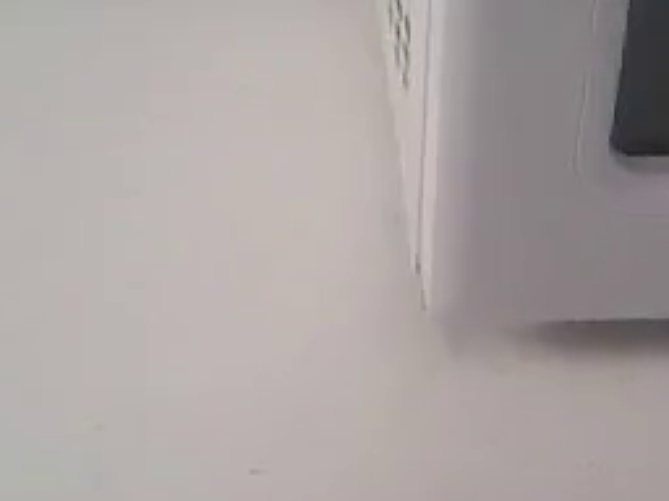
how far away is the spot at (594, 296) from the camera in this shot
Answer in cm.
40.5 cm

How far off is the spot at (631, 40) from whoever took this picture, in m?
0.354 m

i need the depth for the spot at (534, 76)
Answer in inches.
14.0 in

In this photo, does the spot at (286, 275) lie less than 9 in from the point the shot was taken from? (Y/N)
N

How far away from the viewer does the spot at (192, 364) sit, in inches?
17.1 in

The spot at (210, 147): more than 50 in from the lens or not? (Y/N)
N

